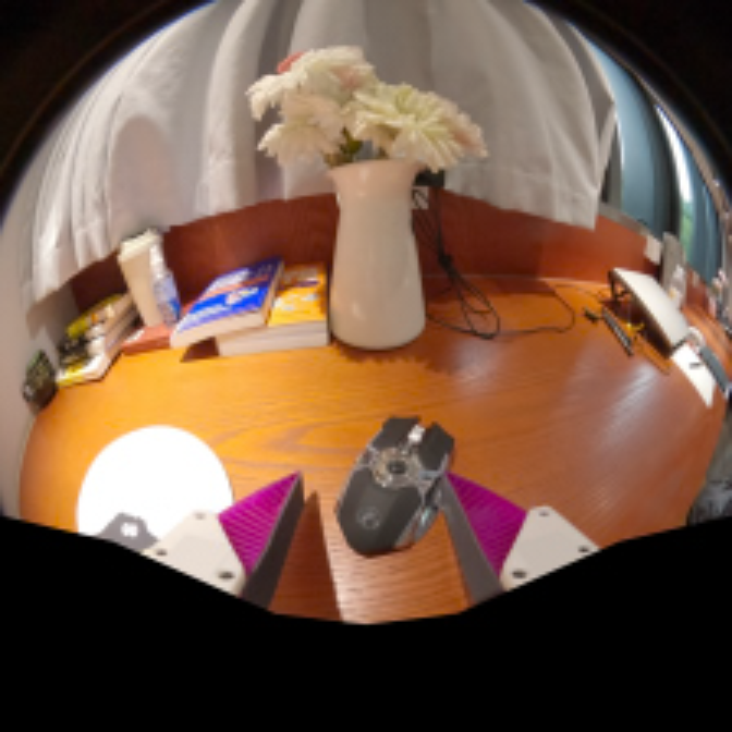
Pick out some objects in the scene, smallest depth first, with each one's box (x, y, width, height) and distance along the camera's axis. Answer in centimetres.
- white flower: [258, 121, 82, 46]; 20.3 cm
- white vase: [330, 160, 95, 190]; 32.1 cm
- clear plastic bottle: [150, 245, 30, 82]; 34.4 cm
- book: [216, 261, 114, 95]; 34.9 cm
- book: [170, 258, 114, 92]; 36.3 cm
- book: [121, 304, 72, 52]; 37.1 cm
- black cable: [412, 190, 163, 150]; 46.6 cm

